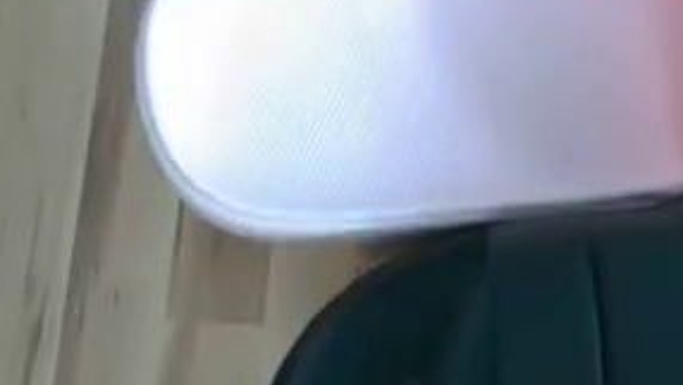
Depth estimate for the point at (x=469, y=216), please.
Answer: 18.7 cm
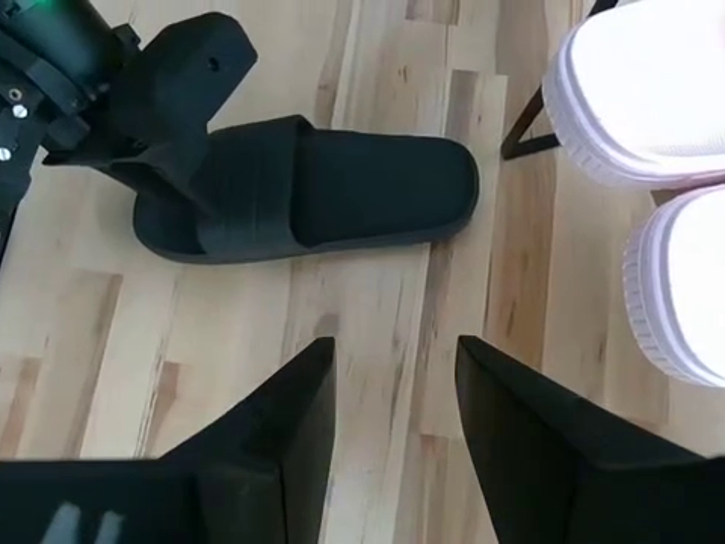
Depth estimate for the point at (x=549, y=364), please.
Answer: 34.4 cm
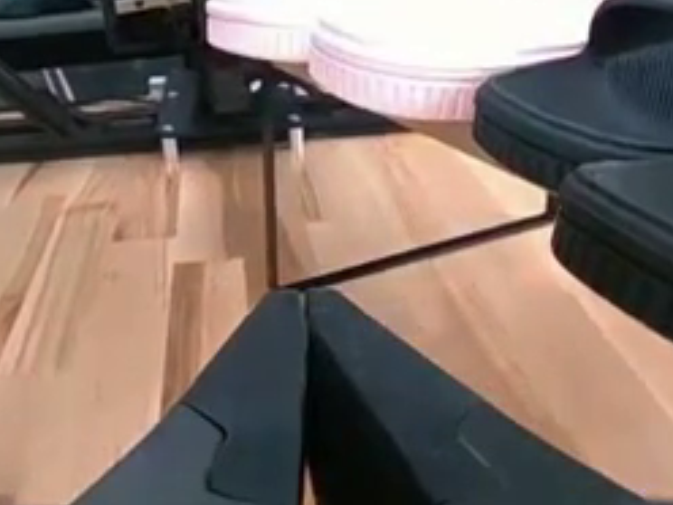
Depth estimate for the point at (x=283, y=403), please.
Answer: 7.5 cm
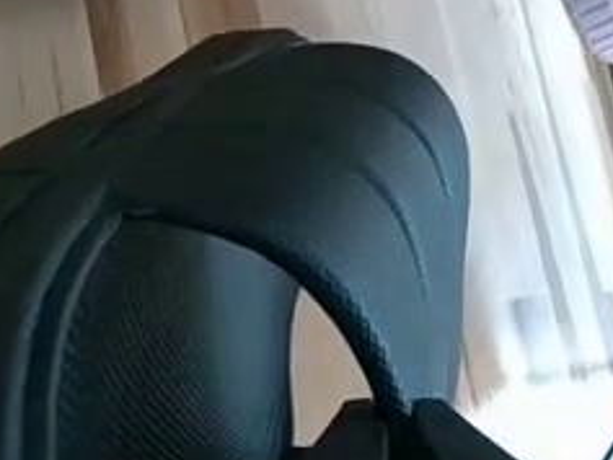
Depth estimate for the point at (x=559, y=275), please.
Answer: 49.4 cm
